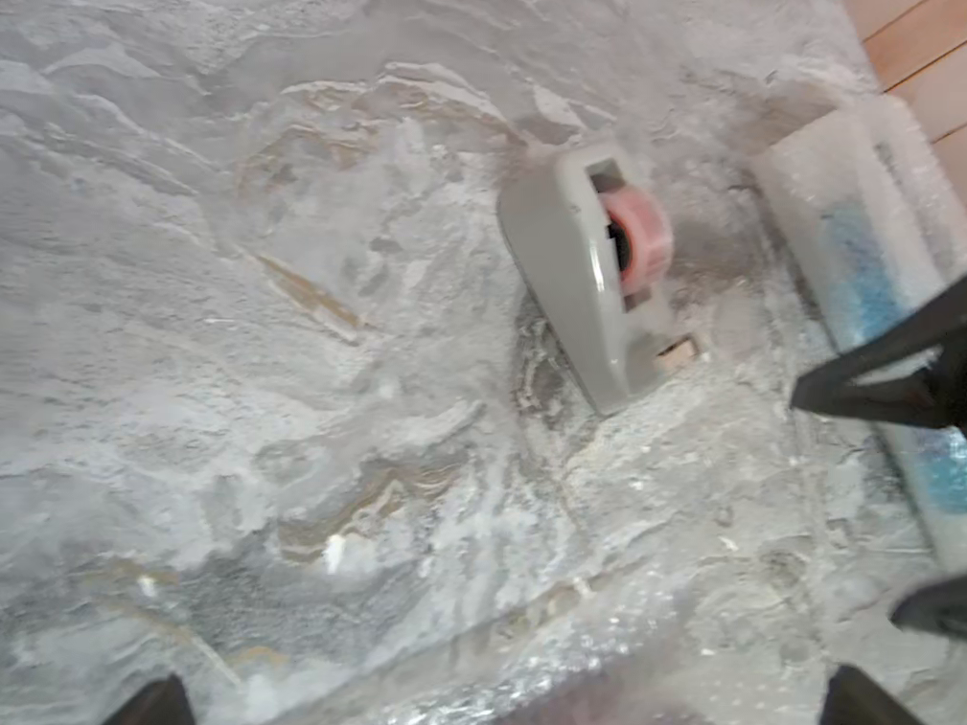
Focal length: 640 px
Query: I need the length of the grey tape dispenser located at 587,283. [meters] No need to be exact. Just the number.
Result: 0.11
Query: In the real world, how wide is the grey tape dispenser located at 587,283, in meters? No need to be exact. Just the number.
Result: 0.07
